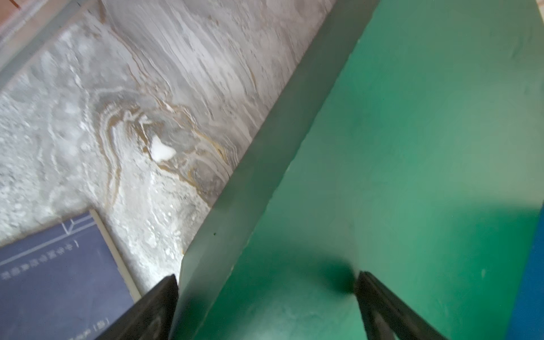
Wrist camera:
Question: To have my jaws aim straight at the navy book at [68, 288], which way in my camera view: up or down?
Answer: down

Question: What's the distance to the navy book at [68, 288] from the camera position (centimetres)? Digits only.
Answer: 14.1

Question: Left or right: where is the navy book at [68, 288] relative to the jaws?
Answer: left

